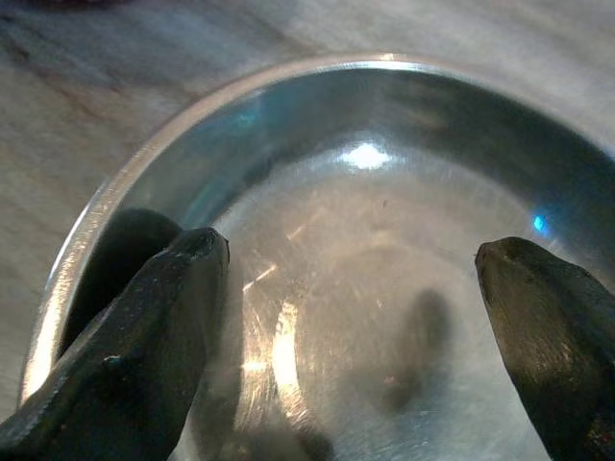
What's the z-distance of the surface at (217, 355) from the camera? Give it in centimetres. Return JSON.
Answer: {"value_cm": 10.4}
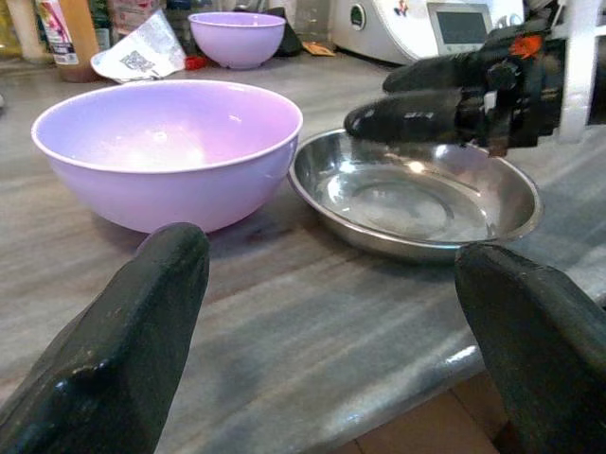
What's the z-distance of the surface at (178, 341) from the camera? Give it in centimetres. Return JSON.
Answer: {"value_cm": 8.0}
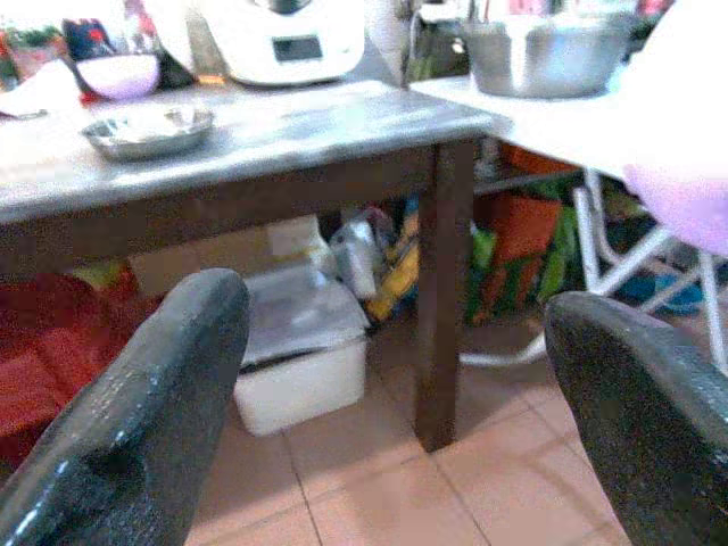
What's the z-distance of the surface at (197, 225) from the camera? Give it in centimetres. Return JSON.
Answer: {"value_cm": 54.6}
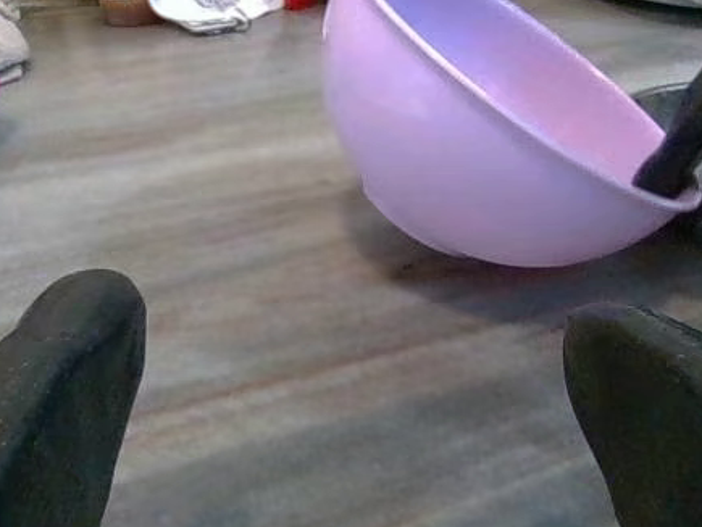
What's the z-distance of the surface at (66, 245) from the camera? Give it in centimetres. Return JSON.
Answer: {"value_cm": 24.4}
